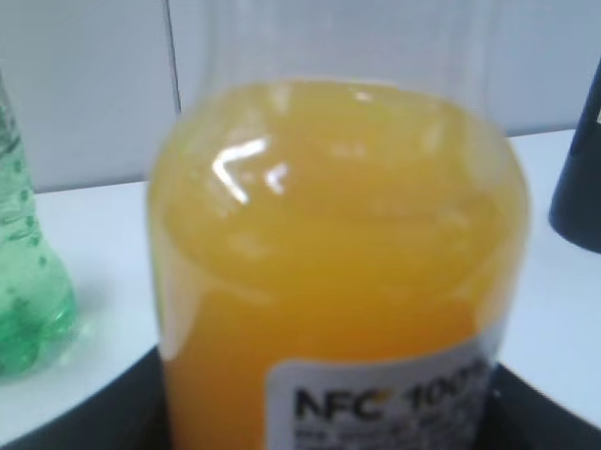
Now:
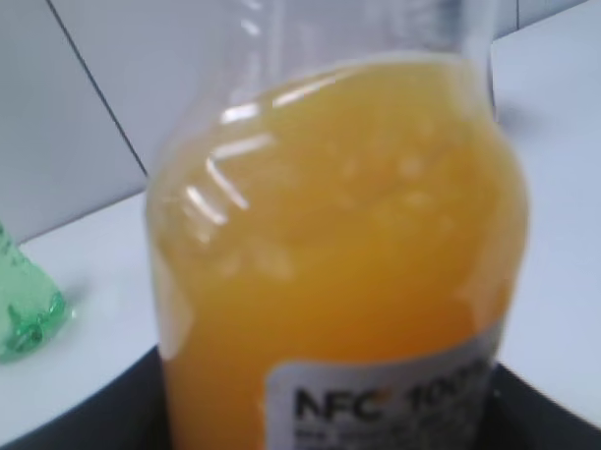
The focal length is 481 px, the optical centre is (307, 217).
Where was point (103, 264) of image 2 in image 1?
[130, 265]
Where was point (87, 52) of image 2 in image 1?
out of view
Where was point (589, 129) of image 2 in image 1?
out of view
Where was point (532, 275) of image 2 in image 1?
out of view
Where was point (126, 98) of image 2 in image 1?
[201, 52]
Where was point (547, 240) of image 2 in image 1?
out of view
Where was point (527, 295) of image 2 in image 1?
out of view
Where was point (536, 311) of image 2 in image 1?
out of view
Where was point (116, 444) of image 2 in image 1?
on the gripper
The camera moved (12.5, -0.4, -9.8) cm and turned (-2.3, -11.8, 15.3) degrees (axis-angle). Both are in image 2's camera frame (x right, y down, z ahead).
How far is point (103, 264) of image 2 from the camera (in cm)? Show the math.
Same point in image 1: (130, 265)
Lens distortion: small
With the camera's turn undone = (130, 265) rotated by (2.3, 11.8, -15.3) degrees = (250, 274)
Disparity in x = 250 - 103 = 147 px
Pixels from centre = 250 - 307 = -57 px
Depth = (focal length * move right - pixels from centre * move ahead) / disparity = (481 * 12.5 - (-57) * (-9.8)) / 147 = (6012.5 - 558.6) / 147 = 5453.9 / 147 = 37.1 cm
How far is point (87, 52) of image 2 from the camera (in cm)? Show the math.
Same point in image 1: out of view, so can't triangulate
Depth by eye ~ 39.4 cm
